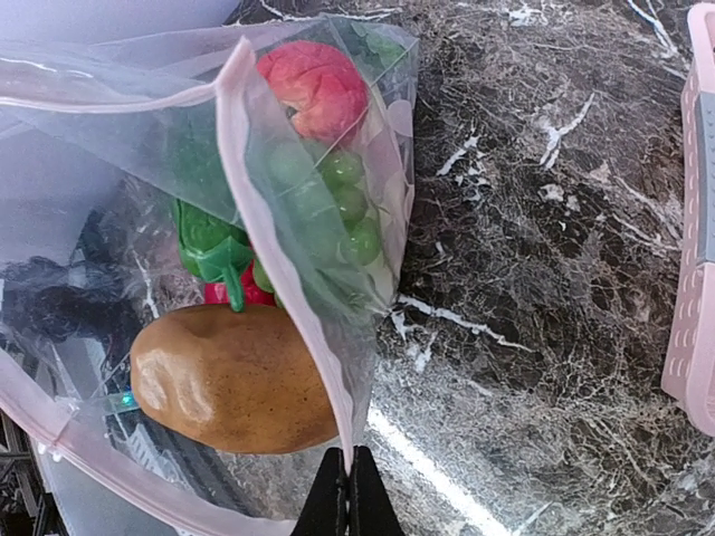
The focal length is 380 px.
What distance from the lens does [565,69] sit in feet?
0.716

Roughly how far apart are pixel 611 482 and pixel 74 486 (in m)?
0.703

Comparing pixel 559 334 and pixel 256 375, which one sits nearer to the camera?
pixel 256 375

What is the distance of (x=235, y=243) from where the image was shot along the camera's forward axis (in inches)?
5.23

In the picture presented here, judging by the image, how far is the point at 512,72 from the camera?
238mm

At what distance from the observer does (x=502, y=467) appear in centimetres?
19.7

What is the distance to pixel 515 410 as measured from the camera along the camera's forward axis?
0.661ft

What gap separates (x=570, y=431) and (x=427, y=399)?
9.3cm

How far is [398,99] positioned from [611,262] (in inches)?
7.20

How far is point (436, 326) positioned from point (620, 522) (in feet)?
0.582

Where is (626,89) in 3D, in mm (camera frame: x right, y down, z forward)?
(191, -123, 194)

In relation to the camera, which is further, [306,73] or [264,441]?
[306,73]

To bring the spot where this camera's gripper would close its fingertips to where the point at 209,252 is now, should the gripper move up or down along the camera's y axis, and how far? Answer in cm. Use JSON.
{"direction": "up", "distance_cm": 5.8}

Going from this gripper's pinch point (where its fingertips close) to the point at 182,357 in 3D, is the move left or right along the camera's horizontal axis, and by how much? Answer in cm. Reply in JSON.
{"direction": "left", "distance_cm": 5.2}

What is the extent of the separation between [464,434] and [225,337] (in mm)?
167

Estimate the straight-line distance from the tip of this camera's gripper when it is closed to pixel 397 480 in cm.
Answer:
16.3

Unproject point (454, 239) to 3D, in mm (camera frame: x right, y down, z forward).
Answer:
(69, -19, 241)

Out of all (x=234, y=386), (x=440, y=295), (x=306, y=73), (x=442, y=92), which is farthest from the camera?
(x=442, y=92)

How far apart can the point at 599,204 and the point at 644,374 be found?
0.105 m

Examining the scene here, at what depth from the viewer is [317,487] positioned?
7.2 centimetres

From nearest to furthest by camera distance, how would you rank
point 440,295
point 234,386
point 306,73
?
point 234,386, point 306,73, point 440,295

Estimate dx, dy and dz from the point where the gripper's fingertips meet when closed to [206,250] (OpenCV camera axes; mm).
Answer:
(-51, -58, 37)

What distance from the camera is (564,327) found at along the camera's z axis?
0.197 m

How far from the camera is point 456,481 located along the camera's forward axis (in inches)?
8.20

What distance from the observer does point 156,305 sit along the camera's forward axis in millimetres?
382

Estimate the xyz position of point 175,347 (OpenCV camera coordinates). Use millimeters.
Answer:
(-55, 25, 112)

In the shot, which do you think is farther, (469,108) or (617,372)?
(469,108)
